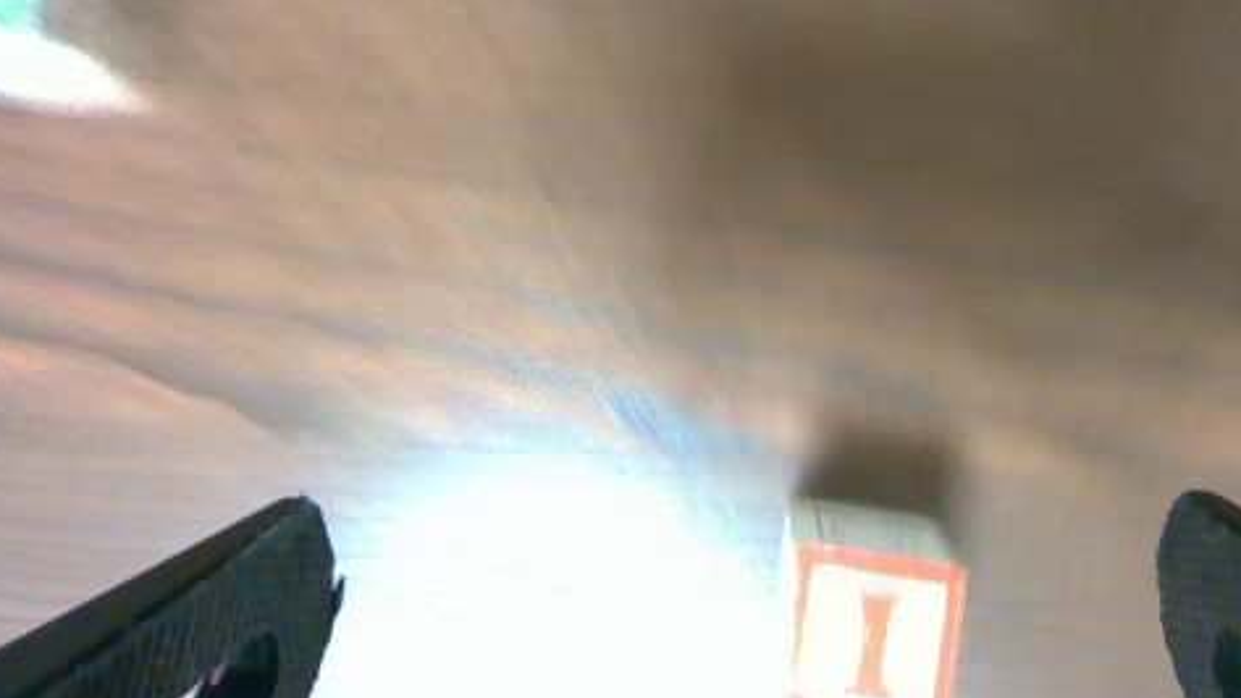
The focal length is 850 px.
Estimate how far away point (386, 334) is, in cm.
18.6
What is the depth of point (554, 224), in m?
0.185
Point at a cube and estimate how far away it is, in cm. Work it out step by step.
Pixel: (877, 581)
Endpoints: (794, 610), (962, 615)
Span in the image = √((962 - 794)² + (615 - 610)²) = 168 px
Real span ≈ 2.9 cm
Distance from the camera = focal length × real span / span in the image = 850 × 2.9 / 168 = 14.7 cm
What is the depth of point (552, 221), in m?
0.185
